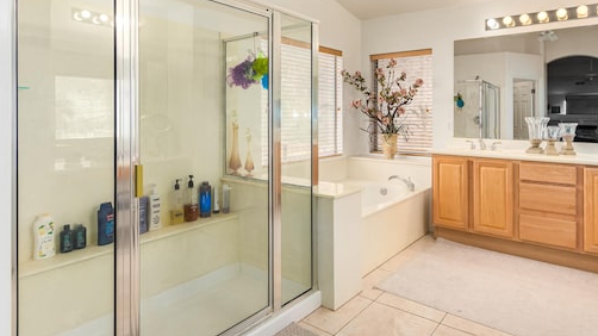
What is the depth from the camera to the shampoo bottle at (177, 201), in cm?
230.7
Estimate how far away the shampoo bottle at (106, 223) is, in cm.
176.6
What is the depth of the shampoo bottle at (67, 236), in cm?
174.7
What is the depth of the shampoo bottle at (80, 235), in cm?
178.1
